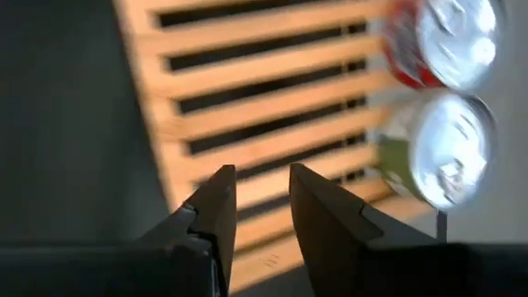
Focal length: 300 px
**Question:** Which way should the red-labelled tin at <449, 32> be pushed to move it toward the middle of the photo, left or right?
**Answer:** Left.

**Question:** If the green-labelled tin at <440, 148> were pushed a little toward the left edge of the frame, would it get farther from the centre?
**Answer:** No.

